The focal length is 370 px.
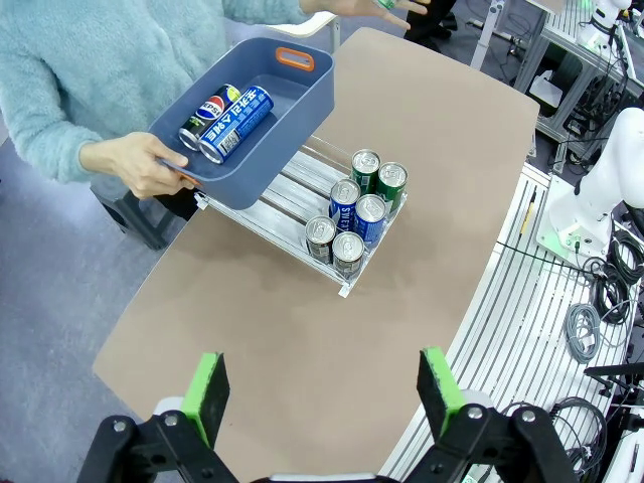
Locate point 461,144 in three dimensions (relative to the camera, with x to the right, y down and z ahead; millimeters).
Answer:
(331, -242, 809)

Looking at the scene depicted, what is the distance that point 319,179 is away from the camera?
773mm

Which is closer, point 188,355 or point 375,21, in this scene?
point 188,355

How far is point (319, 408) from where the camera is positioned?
610 millimetres

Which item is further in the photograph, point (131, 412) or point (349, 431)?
point (131, 412)

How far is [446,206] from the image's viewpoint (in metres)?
0.75

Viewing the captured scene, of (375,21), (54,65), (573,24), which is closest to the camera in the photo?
(54,65)

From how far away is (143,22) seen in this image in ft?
1.69

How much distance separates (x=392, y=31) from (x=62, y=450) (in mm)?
3327

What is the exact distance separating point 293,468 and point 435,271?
0.47 meters

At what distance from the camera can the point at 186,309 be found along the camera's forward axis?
684 mm

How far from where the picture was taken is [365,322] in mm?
666

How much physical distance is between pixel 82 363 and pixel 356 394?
62.47 inches

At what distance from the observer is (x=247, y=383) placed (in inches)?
24.78

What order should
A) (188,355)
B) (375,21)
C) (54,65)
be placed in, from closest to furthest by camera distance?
(54,65), (188,355), (375,21)

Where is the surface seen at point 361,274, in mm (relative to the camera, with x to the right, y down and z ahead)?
(73, 58, 700)

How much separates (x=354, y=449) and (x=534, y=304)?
22.26 inches

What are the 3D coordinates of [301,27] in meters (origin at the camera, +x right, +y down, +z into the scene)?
(-0.072, -0.687, 1.005)

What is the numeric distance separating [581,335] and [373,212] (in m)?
0.67

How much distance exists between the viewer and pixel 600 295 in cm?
76.4

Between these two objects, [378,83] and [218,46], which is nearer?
[218,46]

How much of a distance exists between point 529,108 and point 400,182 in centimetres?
58.3

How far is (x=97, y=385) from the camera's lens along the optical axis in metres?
1.44
